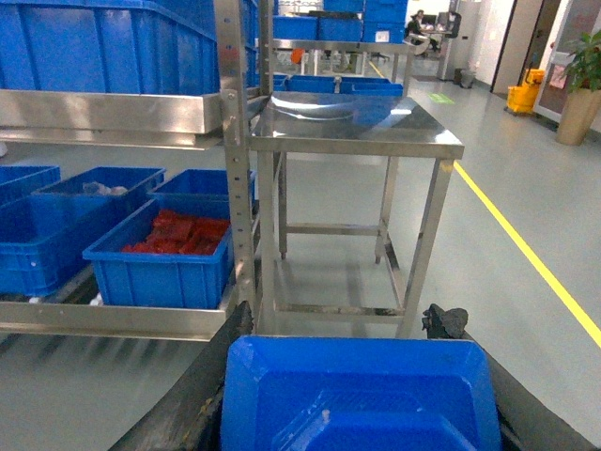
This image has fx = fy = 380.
Question: How far from the camera would you say pixel column 209, row 290 is?
Answer: around 101.8 cm

Question: For pixel column 93, row 28 and pixel column 65, row 252, whose distance to the camera is larger?
Answer: pixel column 65, row 252

Question: In this photo, does pixel column 211, row 374 lie less than 20 cm from the point the shot was taken from?
Answer: yep

